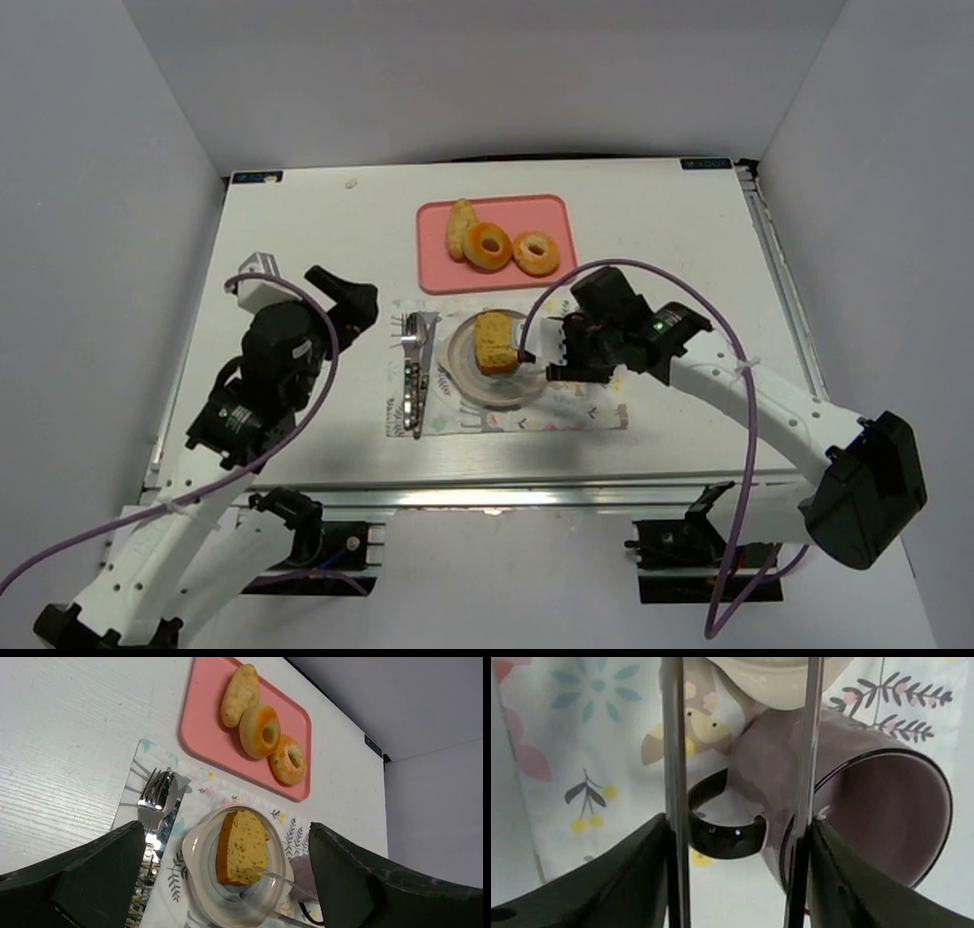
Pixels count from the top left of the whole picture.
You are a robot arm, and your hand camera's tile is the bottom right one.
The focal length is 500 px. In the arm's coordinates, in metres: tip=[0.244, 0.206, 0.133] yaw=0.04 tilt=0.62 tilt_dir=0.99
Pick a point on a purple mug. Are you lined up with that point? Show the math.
Purple mug: pixel (862, 796)
Where the gripper would land, going straight down: (658, 719)
Error right in the image ≈ 0.104 m
Error up in the image ≈ -0.047 m
Image right, in the arm's axes = (cos(yaw), sin(yaw)) = (cos(0.04), sin(0.04)) = (0.999, 0.040)
Image up, in the arm's axes = (-sin(yaw), cos(yaw)) = (-0.040, 0.999)
Move = error right × image right + error up × image up = 0.104 × (0.999, 0.040) + (-0.047) × (-0.040, 0.999) = (0.106, -0.043) m
Target = tip + move = (0.244, 0.206) + (0.106, -0.043) = (0.350, 0.163) m
Distance to move = √(0.106² + (-0.043)²) = 0.114 m
Lined up (within 0.02 m)? 0.114 ≥ 0.02, so no
